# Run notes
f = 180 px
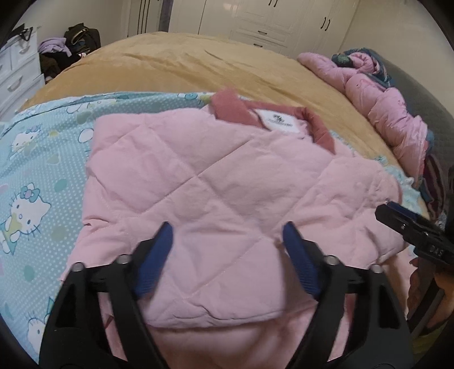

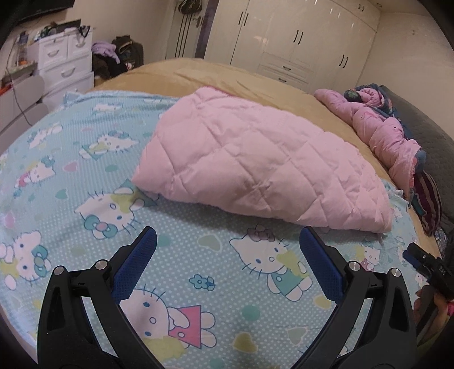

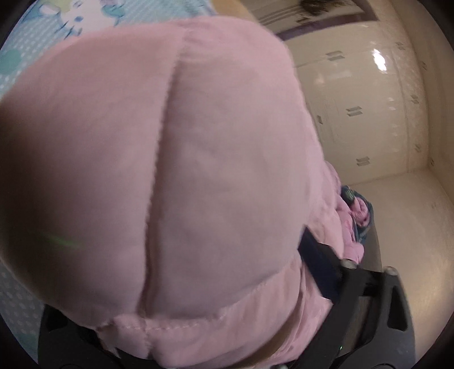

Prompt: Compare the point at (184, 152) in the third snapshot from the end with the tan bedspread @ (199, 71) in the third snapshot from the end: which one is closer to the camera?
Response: the point at (184, 152) in the third snapshot from the end

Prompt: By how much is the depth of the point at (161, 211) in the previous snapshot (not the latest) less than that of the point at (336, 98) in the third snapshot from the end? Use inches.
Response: 20 inches

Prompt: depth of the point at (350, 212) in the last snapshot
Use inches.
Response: 46 inches

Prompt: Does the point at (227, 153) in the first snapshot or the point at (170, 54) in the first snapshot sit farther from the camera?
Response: the point at (170, 54) in the first snapshot

